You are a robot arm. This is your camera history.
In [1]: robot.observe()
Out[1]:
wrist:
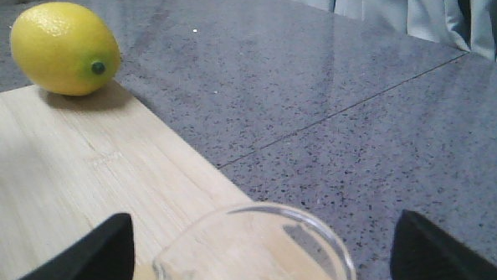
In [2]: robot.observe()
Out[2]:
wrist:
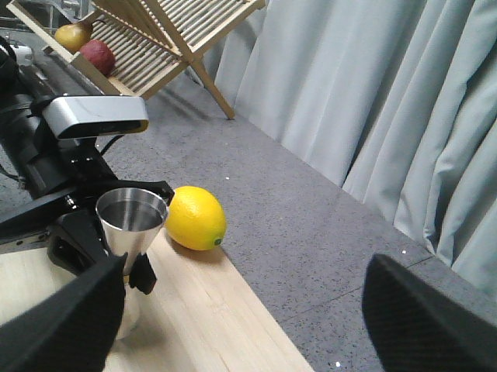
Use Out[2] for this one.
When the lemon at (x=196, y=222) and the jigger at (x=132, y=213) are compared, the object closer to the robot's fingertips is the jigger.
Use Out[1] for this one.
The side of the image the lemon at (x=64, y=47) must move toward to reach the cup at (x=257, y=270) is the right.
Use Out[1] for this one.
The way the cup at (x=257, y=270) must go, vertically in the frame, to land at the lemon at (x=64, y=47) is up.
